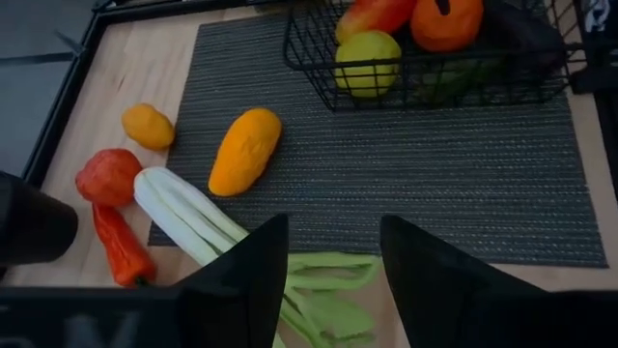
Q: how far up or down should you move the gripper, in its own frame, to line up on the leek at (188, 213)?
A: down by 10.3 centimeters
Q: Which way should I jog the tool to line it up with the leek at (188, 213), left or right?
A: left
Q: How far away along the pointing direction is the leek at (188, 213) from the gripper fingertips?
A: around 22.0 centimeters
